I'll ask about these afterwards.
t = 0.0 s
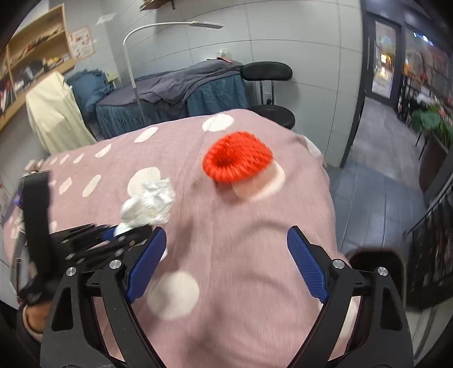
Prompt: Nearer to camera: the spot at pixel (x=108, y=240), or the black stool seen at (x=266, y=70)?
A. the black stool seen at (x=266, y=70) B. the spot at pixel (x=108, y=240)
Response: B

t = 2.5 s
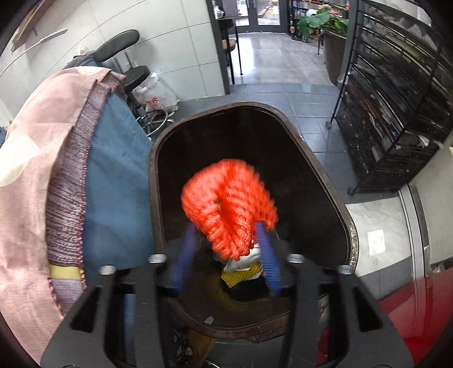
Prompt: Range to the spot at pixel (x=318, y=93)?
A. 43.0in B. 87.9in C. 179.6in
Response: A

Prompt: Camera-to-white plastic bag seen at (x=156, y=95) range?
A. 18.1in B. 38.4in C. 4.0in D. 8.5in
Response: B

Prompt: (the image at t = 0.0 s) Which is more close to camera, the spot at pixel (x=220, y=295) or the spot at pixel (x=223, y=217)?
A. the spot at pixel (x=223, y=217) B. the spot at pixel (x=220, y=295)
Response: B

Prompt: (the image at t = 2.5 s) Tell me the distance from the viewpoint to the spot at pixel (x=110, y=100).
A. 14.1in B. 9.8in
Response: B

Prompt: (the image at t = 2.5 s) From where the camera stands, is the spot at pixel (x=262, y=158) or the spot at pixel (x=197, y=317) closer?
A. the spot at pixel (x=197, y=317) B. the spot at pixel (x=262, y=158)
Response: A

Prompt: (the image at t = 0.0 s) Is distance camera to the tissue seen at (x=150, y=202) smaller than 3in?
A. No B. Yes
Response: A

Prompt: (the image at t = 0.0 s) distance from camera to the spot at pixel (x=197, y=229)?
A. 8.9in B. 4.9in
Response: A

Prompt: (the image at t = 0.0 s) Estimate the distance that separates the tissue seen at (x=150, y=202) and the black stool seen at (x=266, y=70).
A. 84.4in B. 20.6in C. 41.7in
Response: C

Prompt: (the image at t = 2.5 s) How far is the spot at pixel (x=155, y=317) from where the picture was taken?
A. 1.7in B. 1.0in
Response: A

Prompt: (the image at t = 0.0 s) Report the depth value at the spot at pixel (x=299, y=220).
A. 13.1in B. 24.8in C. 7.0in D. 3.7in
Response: C

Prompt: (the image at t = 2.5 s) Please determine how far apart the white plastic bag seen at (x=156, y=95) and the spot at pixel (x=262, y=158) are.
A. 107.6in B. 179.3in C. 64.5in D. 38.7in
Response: D

